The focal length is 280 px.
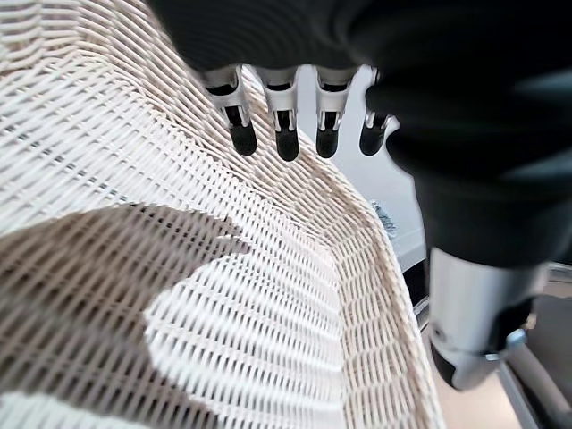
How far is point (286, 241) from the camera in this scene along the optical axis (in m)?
0.254

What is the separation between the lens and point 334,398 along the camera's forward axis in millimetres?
206

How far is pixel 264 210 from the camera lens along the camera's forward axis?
253mm

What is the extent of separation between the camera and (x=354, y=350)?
23.7 cm

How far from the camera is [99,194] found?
14.5 cm

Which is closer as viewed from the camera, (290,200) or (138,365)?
(138,365)

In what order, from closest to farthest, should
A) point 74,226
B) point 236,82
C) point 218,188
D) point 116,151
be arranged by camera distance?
point 236,82
point 74,226
point 116,151
point 218,188

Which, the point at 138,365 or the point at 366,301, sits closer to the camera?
the point at 138,365

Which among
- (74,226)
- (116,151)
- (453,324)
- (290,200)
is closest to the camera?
(453,324)

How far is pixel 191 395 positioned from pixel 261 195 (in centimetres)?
16.9

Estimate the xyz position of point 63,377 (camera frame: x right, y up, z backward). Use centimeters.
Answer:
(-8.4, -5.4, -10.3)

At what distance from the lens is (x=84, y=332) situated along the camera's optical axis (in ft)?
0.372

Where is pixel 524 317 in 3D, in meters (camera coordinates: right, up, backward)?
(0.055, -0.021, -0.066)

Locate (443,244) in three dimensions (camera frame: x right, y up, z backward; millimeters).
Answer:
(34, -3, -63)

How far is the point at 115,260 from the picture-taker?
136mm

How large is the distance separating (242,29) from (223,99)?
4.7cm

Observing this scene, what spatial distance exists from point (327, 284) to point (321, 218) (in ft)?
0.225

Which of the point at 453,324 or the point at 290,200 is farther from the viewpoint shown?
the point at 290,200

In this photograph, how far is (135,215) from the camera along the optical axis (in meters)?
0.155

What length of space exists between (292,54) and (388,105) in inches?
1.15

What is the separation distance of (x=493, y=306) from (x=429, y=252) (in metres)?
0.018

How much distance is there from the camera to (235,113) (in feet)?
0.395

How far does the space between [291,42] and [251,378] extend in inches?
6.43
